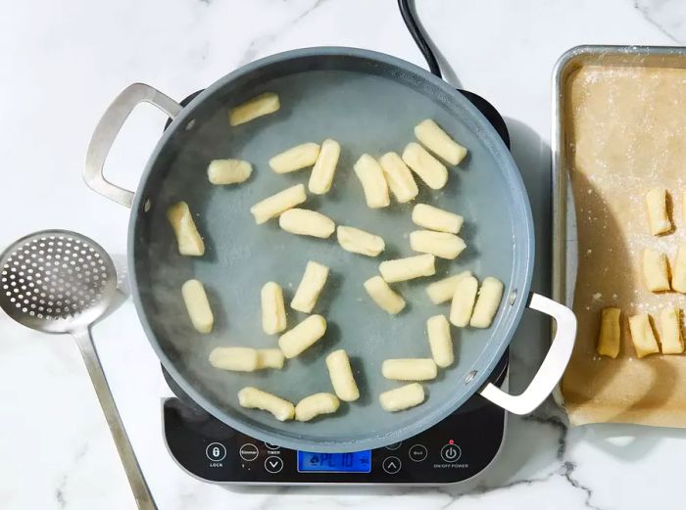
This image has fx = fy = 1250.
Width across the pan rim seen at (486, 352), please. about 31.7 centimetres
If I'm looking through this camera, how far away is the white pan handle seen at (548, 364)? about 96.0 centimetres
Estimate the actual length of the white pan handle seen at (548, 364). about 9.0 centimetres
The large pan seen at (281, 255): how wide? about 33.1 centimetres
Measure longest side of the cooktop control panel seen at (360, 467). about 28.2 centimetres
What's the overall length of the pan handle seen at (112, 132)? about 9.2 centimetres
